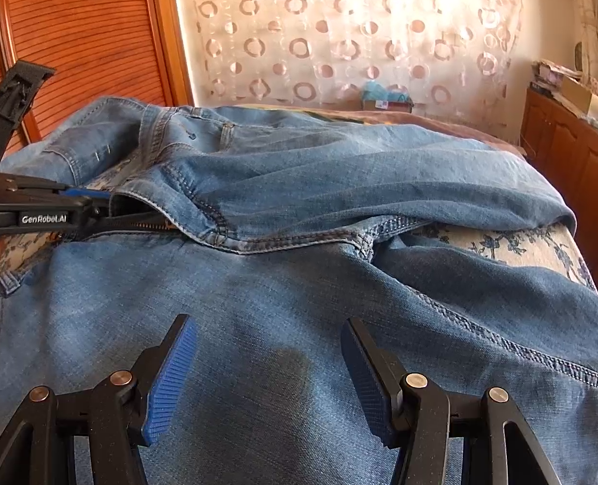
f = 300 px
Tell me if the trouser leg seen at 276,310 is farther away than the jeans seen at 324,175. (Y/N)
N
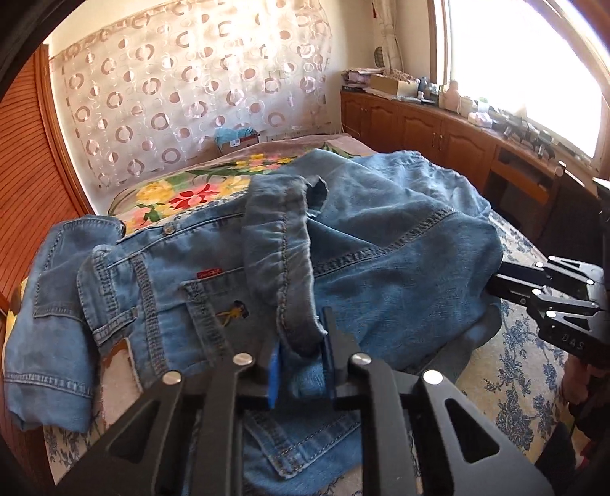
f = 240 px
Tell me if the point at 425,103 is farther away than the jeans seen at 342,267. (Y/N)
Y
